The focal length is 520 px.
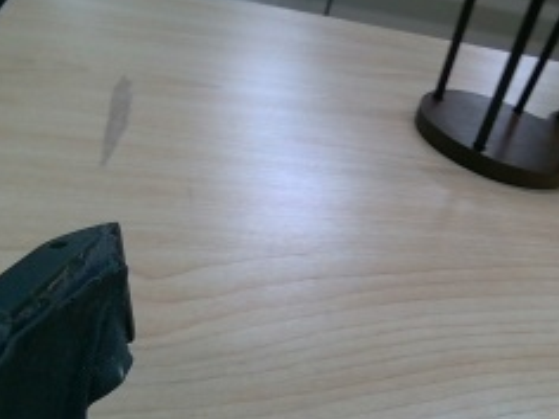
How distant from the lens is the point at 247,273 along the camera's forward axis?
185 mm

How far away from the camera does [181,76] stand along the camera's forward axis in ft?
1.01

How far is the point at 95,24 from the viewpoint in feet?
1.14

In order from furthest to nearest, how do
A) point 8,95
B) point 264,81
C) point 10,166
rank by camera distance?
point 264,81 → point 8,95 → point 10,166

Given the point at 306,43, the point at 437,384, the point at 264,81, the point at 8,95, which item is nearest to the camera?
the point at 437,384

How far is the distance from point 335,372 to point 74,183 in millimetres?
125

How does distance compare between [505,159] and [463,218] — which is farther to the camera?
[505,159]

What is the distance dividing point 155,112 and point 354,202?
112 millimetres

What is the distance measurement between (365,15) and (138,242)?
1.54 metres

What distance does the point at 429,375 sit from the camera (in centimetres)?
16.0

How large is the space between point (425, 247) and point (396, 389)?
79 millimetres

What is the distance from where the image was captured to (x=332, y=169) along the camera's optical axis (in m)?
0.26

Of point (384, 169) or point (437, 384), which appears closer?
point (437, 384)

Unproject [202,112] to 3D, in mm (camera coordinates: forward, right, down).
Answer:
(278, -39, -51)

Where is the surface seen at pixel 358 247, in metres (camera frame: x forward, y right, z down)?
(0.209, 0.033, 0.016)

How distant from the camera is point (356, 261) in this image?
0.20m

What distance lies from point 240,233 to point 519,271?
0.404ft

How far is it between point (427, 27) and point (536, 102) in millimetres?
1333

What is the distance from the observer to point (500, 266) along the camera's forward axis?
0.22 m

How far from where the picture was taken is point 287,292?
181 mm

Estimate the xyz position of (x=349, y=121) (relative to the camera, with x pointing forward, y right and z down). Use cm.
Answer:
(30.7, 4.3, -5.2)

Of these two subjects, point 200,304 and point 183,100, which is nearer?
point 200,304

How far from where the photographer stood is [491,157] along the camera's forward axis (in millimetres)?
280
